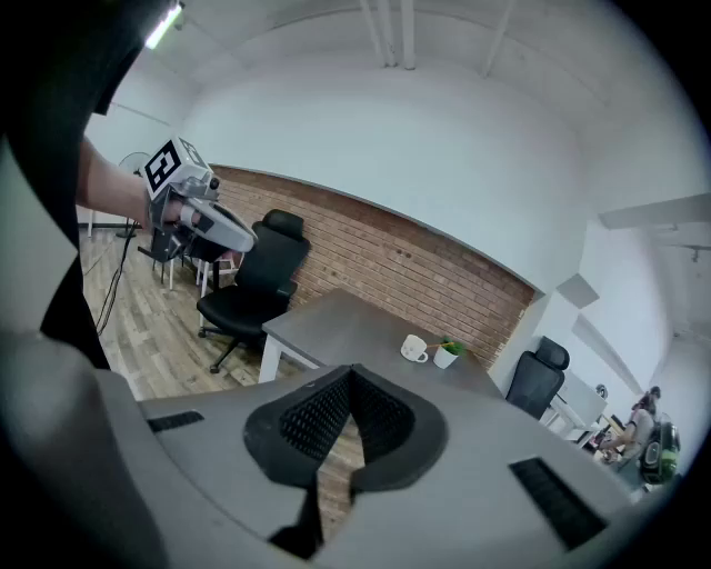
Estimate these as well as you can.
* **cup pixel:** [414, 349]
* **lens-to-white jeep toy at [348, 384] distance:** Not visible.
